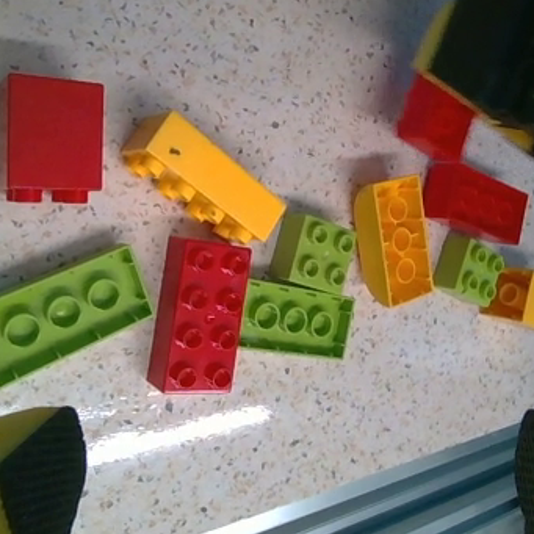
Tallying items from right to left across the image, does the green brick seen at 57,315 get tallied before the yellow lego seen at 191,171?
No.
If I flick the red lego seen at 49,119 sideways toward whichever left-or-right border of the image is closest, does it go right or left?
Left.
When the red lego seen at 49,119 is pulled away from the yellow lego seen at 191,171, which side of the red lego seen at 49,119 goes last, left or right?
Right.
